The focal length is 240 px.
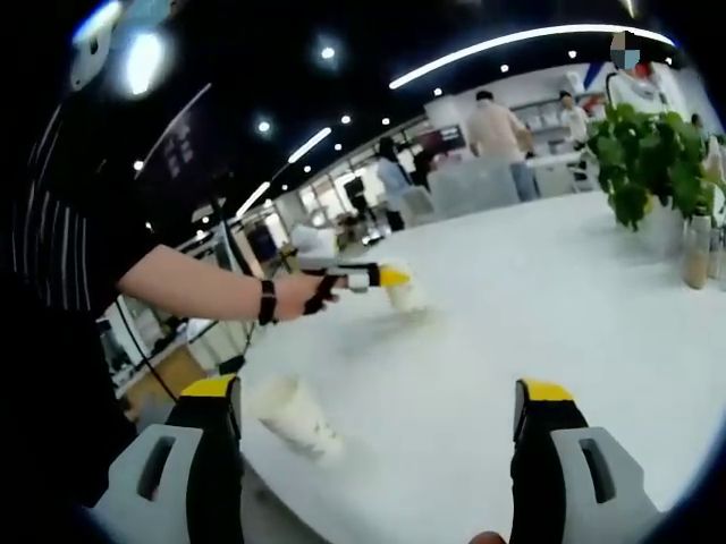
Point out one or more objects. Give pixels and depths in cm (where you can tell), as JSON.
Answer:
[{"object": "small bottle", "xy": [695, 257]}, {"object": "round white table", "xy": [509, 306], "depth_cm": 37.0}]

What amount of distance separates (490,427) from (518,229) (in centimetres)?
64.6

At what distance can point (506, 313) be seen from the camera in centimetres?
35.8

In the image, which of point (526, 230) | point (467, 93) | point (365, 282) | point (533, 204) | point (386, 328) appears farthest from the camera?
point (467, 93)

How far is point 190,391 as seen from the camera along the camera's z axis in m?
0.070

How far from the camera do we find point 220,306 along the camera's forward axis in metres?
0.289

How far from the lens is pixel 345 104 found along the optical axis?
348.4 centimetres

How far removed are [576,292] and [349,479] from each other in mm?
434

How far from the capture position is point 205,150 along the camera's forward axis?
1.769 ft

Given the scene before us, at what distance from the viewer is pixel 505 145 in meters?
1.802

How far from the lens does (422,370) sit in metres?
0.333

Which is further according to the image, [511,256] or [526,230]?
[526,230]

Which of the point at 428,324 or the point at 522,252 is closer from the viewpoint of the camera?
the point at 428,324

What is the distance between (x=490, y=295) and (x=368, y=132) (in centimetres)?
563.4

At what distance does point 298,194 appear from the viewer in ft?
16.545

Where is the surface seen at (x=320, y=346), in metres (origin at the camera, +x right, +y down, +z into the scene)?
(-0.125, 0.161, 0.525)

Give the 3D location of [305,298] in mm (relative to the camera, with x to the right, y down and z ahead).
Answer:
(-111, 37, 375)

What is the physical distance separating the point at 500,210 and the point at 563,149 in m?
4.162
